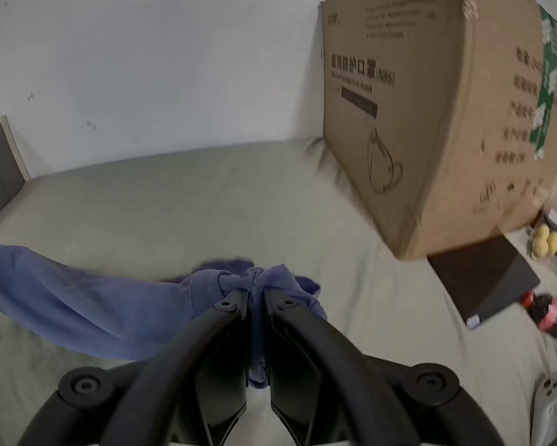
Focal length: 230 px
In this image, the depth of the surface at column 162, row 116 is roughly 71.6 centimeters.
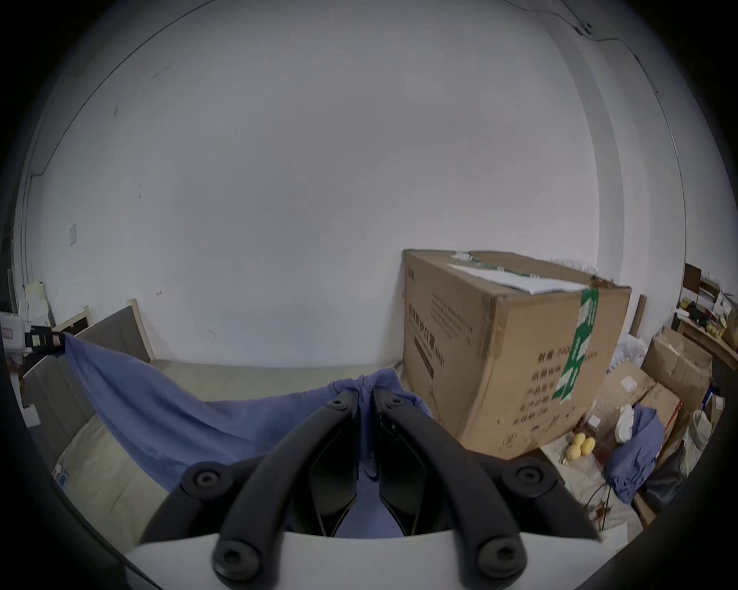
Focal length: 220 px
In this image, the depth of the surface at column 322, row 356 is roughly 96.0 centimeters.
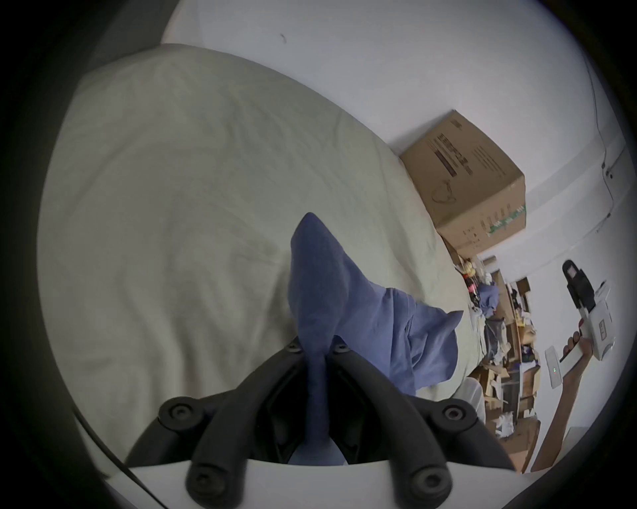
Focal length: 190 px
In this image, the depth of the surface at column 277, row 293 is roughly 18.4 centimeters.
